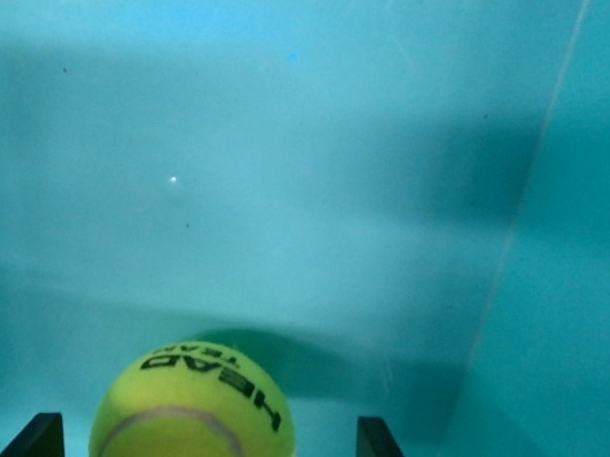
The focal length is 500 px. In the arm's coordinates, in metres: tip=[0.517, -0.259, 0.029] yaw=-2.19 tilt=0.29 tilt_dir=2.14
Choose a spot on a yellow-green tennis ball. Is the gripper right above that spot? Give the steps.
Yellow-green tennis ball: at (194, 438)
Spot straight below the gripper: (214, 427)
Gap right in the image ≈ -0.003 m
Gap up in the image ≈ 0.014 m, after correcting for the viewing angle (in raw pixels, the point is below the landing spot)
Image right, in the arm's axes = (cos(yaw), sin(yaw)) = (cos(-2.19), sin(-2.19)) = (-0.580, -0.814)
Image up, in the arm's axes = (-sin(yaw), cos(yaw)) = (0.814, -0.580)
Move = gap right × image right + gap up × image up = -0.003 × (-0.580, -0.814) + 0.014 × (0.814, -0.580) = (0.013, -0.006) m
Target = tip + move = (0.517, -0.259) + (0.013, -0.006) = (0.530, -0.265) m
Distance to move = √(0.013² + (-0.006)²) = 0.014 m
Lined up (within 0.02 m)? 0.014 < 0.02, so yes
